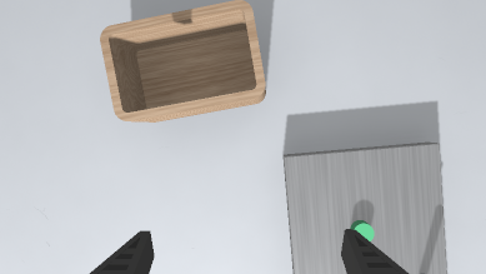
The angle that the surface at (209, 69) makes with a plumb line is 90 degrees.
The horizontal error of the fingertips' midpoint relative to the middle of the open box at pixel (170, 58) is 8.3 cm.
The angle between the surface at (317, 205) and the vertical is 90 degrees.
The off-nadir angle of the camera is 4 degrees.
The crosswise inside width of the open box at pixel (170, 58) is 4.0 cm.
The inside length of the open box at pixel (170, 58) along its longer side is 6.9 cm.
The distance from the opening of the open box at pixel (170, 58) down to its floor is 3.7 cm.
